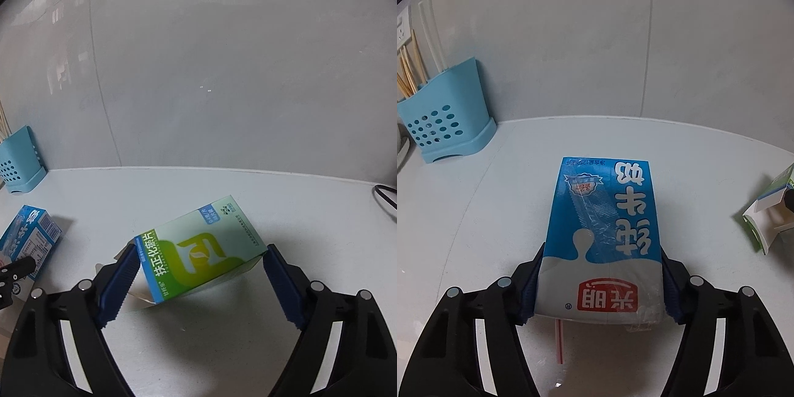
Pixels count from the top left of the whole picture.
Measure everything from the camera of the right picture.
**Question:** How distant is the point at (x=452, y=97) from the point at (x=457, y=203), in meters?
**Answer:** around 0.133 m

**Question:** From the camera's viewpoint, is the point at (x=551, y=295) closer in than the point at (x=452, y=97)?
**Answer:** yes

**Question:** If you measured straight from the point at (x=489, y=221) to the point at (x=551, y=295) with a ruler, what would you get, in meters?
**Answer:** around 0.121 m

**Question:** Tell me the distance from the viewpoint to the point at (x=452, y=197). (Unit: meters)
**Answer:** around 0.183 m

**Question:** What's the distance from my viewpoint to the point at (x=518, y=53), in meters?
**Answer:** around 0.181 m

**Question:** depth of the point at (x=489, y=221)
(Unit: meters)
**Answer:** around 0.164 m

**Question:** Distance from camera: which is greater, the point at (x=530, y=95) or the point at (x=457, y=203)?
**Answer:** the point at (x=530, y=95)

**Question:** If you stretched a string from the point at (x=530, y=95) straight to the point at (x=452, y=197), how long would it be, in meters?
**Answer:** around 0.178 m

